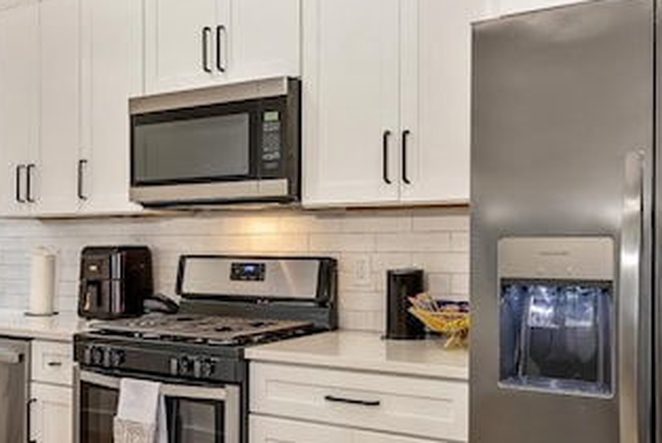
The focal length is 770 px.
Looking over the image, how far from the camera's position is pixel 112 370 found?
2696 mm

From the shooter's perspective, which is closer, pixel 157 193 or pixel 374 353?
pixel 374 353

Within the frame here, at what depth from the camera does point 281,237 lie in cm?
319

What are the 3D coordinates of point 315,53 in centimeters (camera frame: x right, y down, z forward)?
(-6, -59, 275)

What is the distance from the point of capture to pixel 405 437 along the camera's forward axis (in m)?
2.17

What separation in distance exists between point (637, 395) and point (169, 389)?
1.48m

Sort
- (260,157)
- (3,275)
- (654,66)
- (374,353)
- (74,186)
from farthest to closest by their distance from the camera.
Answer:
(3,275)
(74,186)
(260,157)
(374,353)
(654,66)

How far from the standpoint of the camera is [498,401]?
1.92 metres

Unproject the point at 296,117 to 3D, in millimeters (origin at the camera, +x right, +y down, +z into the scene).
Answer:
(-127, -374, 2779)

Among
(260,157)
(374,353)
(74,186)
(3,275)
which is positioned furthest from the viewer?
(3,275)

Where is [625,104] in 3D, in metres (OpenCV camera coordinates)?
(0.68, -0.27, 1.81)

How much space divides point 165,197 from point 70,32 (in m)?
0.96

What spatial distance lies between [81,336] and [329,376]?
3.46 feet

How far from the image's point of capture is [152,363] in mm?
2590

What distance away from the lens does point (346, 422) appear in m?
2.26

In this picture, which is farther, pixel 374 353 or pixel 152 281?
pixel 152 281

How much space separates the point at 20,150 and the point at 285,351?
1884 millimetres

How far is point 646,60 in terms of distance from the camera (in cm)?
179

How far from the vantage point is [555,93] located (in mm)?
1893

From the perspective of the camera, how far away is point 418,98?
2.55 m

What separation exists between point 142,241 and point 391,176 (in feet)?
4.88

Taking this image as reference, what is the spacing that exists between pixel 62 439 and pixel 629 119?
2314 mm

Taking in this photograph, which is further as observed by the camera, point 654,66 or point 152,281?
point 152,281
